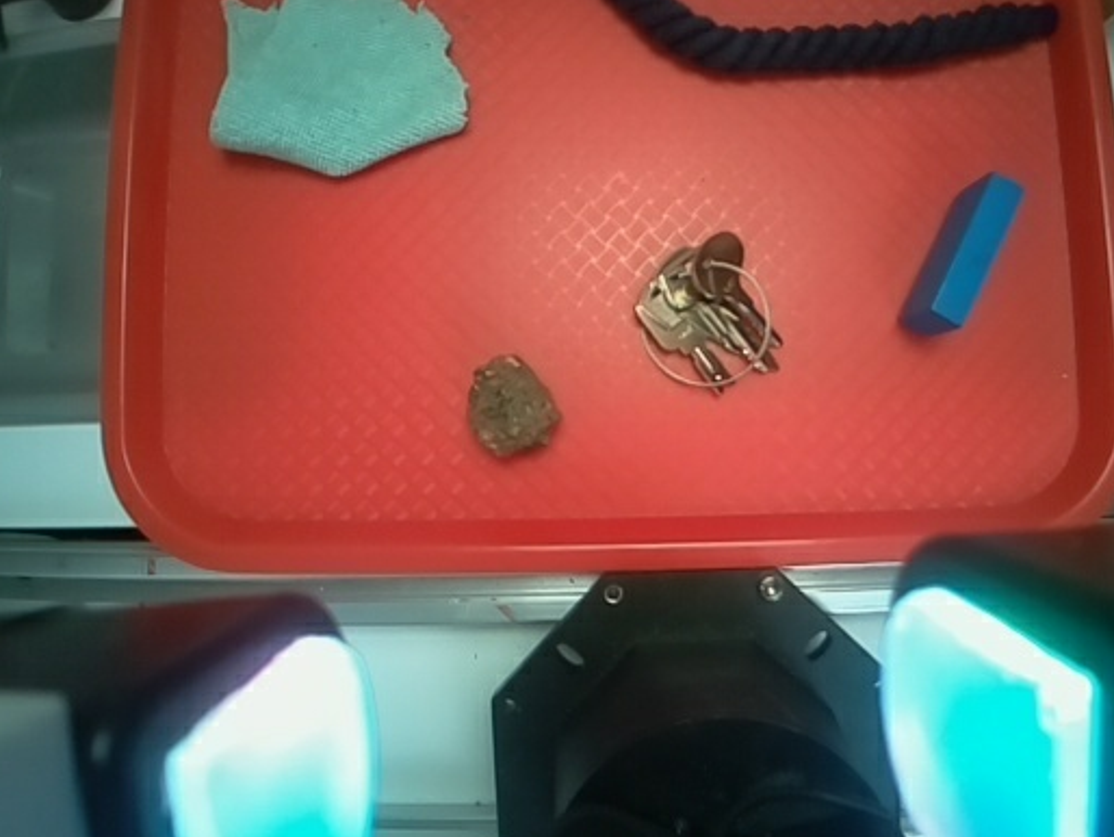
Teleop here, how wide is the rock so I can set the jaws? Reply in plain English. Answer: Roughly 3.1 centimeters.
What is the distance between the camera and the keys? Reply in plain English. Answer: It's roughly 28.1 centimeters from the lens.
